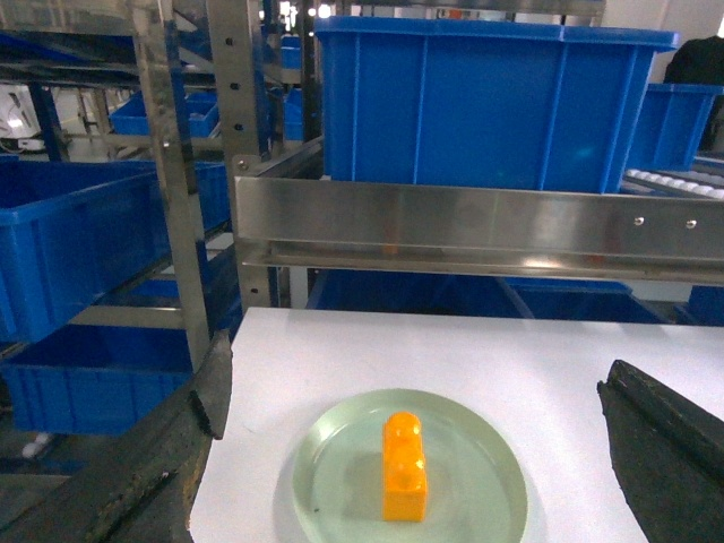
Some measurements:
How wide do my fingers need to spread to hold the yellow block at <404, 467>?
about 3.1 cm
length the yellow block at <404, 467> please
about 7.8 cm
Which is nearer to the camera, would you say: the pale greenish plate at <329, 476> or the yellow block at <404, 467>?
the yellow block
